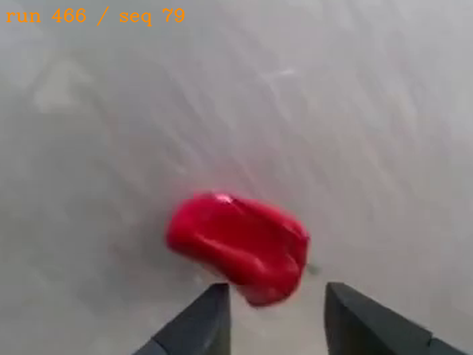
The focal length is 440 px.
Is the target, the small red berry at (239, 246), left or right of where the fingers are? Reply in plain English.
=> For alignment with the small red berry at (239, 246), the direction of travel is left.
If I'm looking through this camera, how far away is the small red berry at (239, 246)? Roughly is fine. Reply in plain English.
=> Measured from the camera, the small red berry at (239, 246) is 11 cm away.
